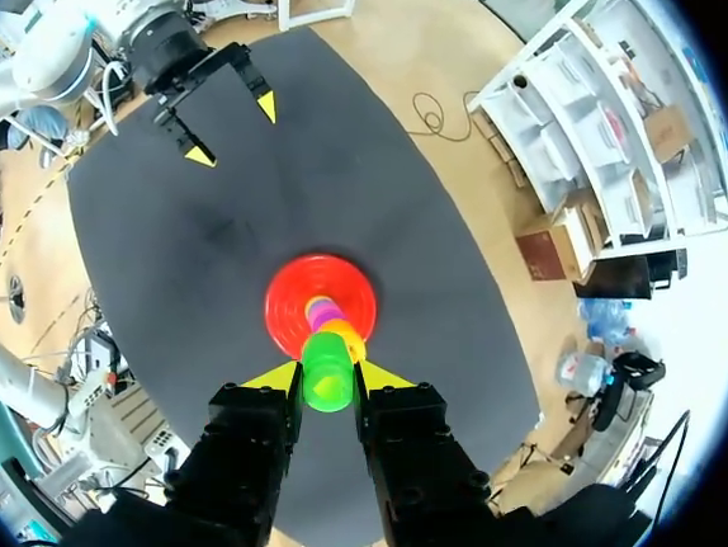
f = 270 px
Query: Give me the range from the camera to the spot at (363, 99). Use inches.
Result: 17.1in
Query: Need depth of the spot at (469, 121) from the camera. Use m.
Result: 1.363m
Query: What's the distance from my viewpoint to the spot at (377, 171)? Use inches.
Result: 17.2in
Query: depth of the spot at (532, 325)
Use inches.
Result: 55.9in
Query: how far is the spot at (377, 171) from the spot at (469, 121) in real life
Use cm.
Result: 135.4cm
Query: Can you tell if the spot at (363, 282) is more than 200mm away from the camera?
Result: yes
